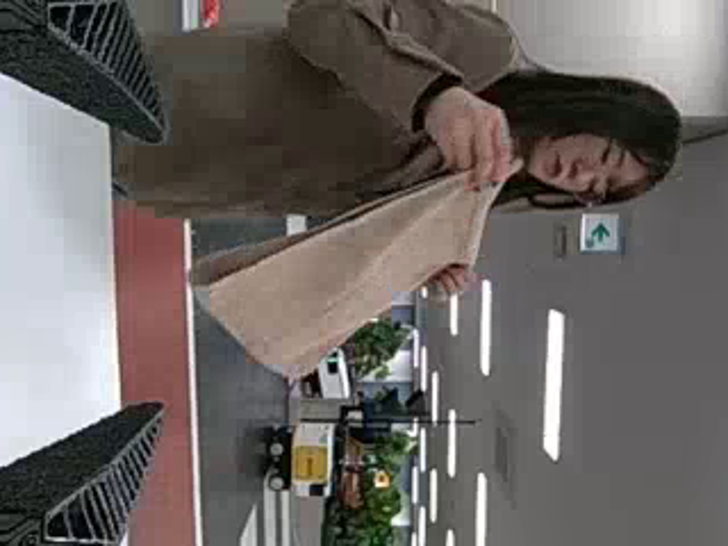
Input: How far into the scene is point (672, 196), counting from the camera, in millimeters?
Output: I'd say 2557 millimeters.
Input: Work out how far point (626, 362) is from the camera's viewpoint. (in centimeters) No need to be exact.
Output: It's about 301 centimeters away.
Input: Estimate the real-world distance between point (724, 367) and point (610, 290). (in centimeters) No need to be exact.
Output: Around 109 centimeters, point to point.
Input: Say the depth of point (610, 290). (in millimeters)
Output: Somewhere near 3224 millimeters.
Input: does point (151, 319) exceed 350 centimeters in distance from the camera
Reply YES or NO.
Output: NO.
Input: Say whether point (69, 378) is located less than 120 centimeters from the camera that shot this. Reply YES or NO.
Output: YES.
